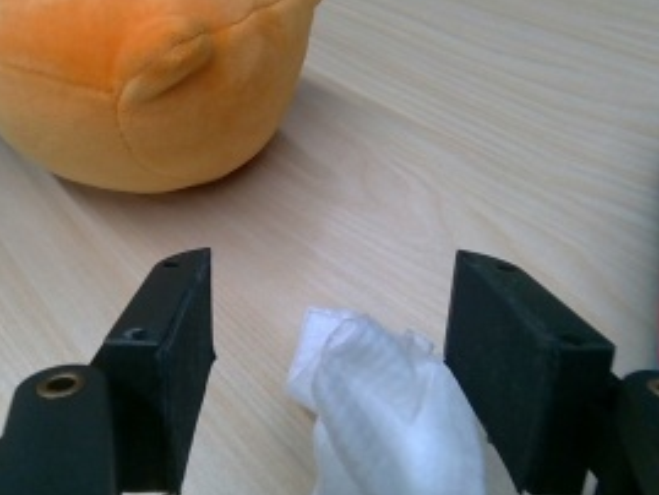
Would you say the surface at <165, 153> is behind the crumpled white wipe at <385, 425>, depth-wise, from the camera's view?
yes
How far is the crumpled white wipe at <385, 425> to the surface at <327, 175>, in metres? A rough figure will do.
The distance is about 0.14 metres.
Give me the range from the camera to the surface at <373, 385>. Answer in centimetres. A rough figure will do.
I'd estimate 14 centimetres.
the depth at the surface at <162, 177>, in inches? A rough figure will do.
About 8 inches.
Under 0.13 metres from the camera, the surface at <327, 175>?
no
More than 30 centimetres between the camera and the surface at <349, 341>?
no
